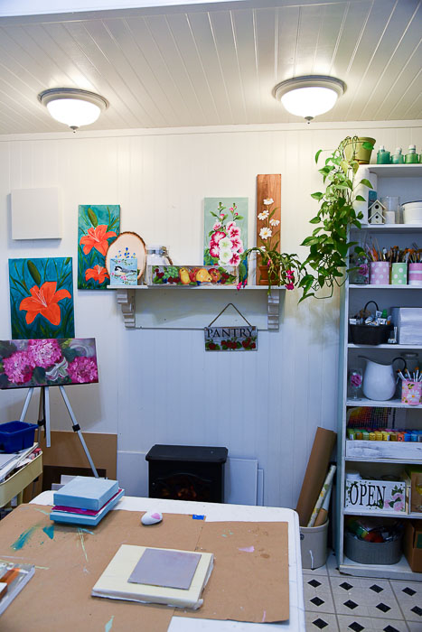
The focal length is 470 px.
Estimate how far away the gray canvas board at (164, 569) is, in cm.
134.0
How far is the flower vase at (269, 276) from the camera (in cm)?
289.8
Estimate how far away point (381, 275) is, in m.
2.72
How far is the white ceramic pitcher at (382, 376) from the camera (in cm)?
274.4
